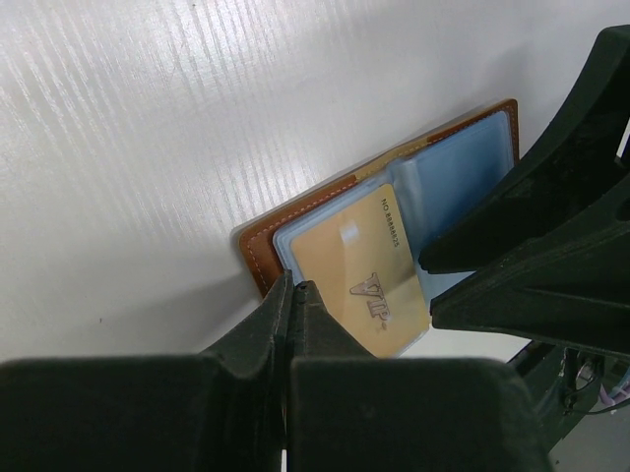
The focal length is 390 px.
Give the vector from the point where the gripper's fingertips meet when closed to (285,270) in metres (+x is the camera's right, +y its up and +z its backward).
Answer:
(-0.006, 0.007, -0.002)

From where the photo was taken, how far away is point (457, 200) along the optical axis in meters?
0.189

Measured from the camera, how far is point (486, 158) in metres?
0.191

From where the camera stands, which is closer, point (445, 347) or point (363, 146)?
point (363, 146)

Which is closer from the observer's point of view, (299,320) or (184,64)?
(299,320)

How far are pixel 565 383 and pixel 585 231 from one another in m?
0.301

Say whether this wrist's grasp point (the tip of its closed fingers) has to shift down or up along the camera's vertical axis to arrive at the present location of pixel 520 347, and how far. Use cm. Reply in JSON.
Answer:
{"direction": "down", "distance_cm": 6.3}

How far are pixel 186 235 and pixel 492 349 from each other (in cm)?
22.9

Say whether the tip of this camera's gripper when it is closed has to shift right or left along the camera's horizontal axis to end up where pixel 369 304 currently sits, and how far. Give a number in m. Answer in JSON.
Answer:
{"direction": "right", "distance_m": 0.031}

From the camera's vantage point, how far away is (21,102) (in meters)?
0.105

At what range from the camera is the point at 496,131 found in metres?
0.189

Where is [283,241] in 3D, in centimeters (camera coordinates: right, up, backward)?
(-1.3, 0.0, -15.0)

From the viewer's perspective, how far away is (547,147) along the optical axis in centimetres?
15.7

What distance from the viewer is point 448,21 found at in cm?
17.5

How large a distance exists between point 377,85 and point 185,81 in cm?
8.0

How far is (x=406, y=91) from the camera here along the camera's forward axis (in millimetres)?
172

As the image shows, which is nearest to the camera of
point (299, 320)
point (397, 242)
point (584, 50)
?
point (299, 320)

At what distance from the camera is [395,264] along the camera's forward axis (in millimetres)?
182

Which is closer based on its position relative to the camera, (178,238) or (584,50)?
(178,238)

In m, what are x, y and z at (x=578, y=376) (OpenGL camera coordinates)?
(0.239, -0.124, -0.350)

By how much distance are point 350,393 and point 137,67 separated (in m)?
0.122

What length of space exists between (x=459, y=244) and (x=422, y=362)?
15.8cm

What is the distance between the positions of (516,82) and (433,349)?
160 millimetres

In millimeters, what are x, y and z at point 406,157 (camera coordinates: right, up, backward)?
(40, 37, -174)

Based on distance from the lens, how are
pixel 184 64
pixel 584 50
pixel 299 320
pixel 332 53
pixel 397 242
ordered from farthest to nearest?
1. pixel 584 50
2. pixel 397 242
3. pixel 332 53
4. pixel 184 64
5. pixel 299 320

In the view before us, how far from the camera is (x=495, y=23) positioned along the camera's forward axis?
0.191 metres

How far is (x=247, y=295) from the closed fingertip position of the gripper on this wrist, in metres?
0.023
